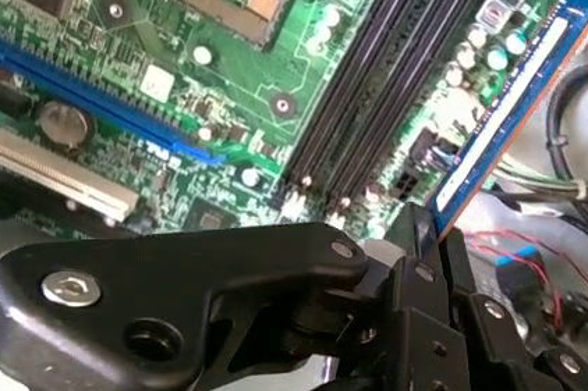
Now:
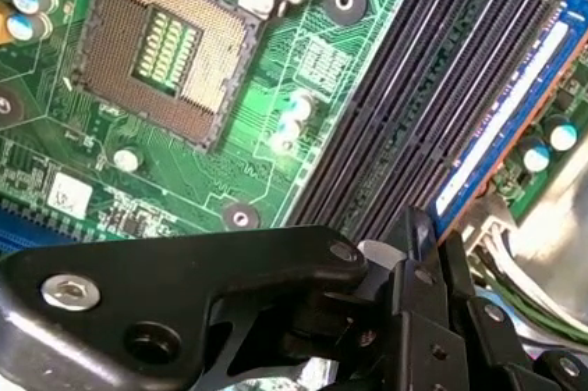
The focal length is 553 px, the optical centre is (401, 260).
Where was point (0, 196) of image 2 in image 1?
[106, 83]
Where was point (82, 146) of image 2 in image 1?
[170, 44]
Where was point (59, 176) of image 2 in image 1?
[151, 67]
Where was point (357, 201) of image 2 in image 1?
[368, 93]
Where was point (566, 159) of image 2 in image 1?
[521, 66]
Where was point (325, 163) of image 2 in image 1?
[345, 63]
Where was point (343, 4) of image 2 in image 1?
out of view
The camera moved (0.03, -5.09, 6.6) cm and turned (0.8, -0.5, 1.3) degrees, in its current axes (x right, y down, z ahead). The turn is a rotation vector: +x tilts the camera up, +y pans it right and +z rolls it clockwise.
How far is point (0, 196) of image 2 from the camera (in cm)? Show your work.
Same point in image 1: (106, 83)
Lens distortion: small
Without the rotation = (106, 83) rotated by (-0.8, 0.5, -1.3) degrees = (110, 99)
Disparity in x = 110 − 0 = 110 px
Pixels from centre = 110 − 401 = -291 px
Depth = (focal length × move right − pixels from centre × move ahead) ÷ disparity = (553 × 0.03 − (-291) × 6.6) ÷ 110 = (16.59 − (-1920.6)) ÷ 110 = 1937.19 ÷ 110 = 17.6 cm
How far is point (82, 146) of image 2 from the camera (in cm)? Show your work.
Same point in image 1: (170, 44)
Lens distortion: small
Without the rotation = (170, 44) rotated by (-0.8, 0.5, -1.3) degrees = (172, 59)
Disparity in x = 172 − 82 = 90 px
Pixels from centre = 172 − 401 = -229 px
Depth = (focal length × move right − pixels from centre × move ahead) ÷ disparity = (553 × 0.03 − (-229) × 6.6) ÷ 90 = (16.59 − (-1511.4)) ÷ 90 = 1527.99 ÷ 90 = 17.0 cm
